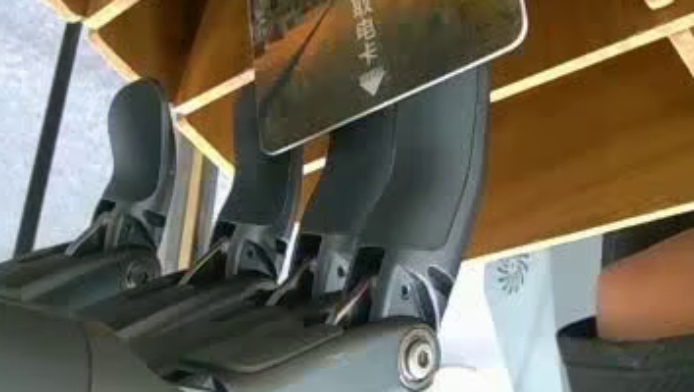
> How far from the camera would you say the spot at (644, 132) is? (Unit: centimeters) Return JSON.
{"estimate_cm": 15.9}
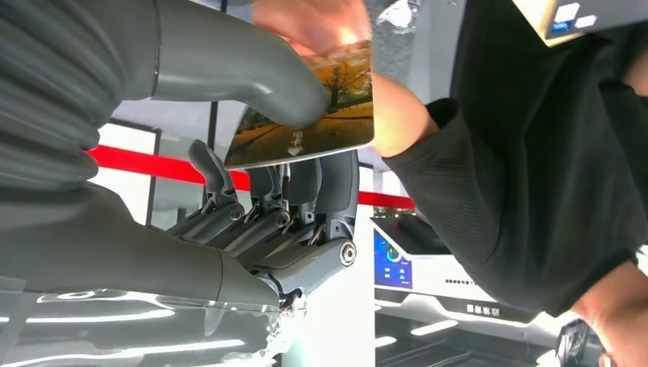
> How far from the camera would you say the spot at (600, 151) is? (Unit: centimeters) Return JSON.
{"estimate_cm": 48.8}
